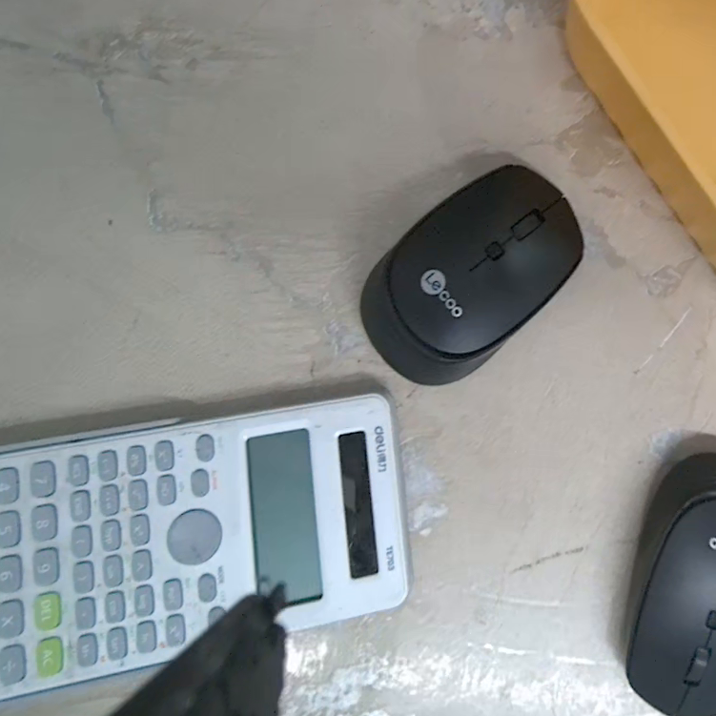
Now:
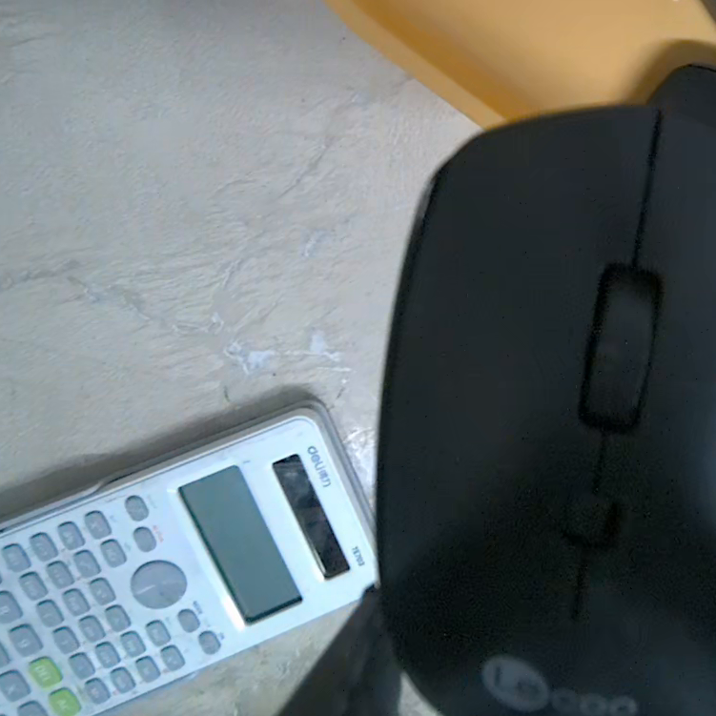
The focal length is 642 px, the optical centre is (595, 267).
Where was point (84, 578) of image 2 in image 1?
[129, 510]
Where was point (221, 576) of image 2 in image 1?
[253, 545]
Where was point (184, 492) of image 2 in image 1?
[251, 443]
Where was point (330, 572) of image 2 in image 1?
[358, 571]
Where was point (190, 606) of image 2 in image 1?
[214, 571]
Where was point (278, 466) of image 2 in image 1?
[343, 439]
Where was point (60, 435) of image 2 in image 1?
[157, 372]
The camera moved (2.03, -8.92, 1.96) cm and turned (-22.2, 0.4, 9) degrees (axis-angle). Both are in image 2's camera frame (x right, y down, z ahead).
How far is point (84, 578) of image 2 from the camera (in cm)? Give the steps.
In image 1: (129, 510)
Lens distortion: small, but non-square pixels can throw off triangulation
Depth: about 22.7 cm
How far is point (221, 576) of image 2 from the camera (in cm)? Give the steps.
In image 1: (253, 545)
Lens distortion: small, but non-square pixels can throw off triangulation
Depth: about 23.7 cm
